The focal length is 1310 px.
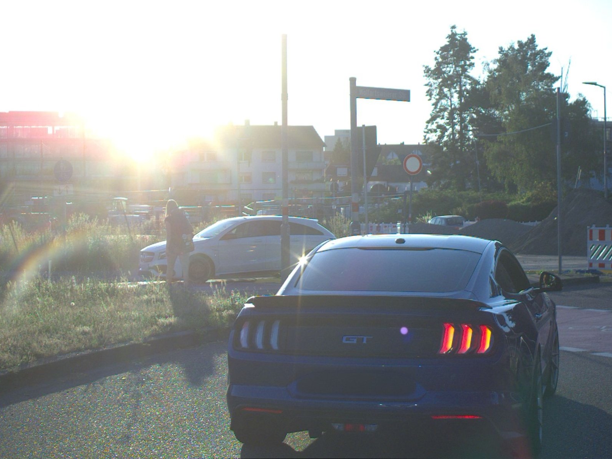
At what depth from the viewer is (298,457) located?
718 centimetres

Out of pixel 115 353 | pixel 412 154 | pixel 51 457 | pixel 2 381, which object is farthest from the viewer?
pixel 412 154

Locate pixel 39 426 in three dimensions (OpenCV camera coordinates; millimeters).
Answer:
(-2004, 1471, 9867)

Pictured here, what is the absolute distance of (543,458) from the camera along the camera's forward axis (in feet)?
24.5

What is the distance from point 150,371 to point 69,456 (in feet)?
14.9

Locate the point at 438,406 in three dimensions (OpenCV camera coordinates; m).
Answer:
(0.71, 0.93, 6.96)

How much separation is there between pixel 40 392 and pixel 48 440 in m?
2.09

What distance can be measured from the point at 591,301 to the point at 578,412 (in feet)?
40.9

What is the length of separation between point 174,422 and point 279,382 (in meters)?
3.09

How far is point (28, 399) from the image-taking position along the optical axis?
36.4ft

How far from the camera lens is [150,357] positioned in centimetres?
1347

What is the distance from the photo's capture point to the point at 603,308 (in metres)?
21.0

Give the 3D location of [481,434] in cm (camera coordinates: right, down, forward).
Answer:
(94, 109, 701)

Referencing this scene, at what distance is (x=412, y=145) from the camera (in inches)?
1483

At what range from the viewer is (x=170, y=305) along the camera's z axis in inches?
741

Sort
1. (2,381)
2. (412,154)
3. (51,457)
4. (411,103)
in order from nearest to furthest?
(51,457)
(2,381)
(411,103)
(412,154)

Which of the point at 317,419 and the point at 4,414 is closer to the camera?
the point at 317,419

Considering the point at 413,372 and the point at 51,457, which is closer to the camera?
the point at 413,372

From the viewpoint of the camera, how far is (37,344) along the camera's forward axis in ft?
44.7

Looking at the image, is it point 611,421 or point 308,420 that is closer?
point 308,420

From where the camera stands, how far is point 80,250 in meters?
33.2

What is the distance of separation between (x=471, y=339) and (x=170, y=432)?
318cm

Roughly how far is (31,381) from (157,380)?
5.08ft
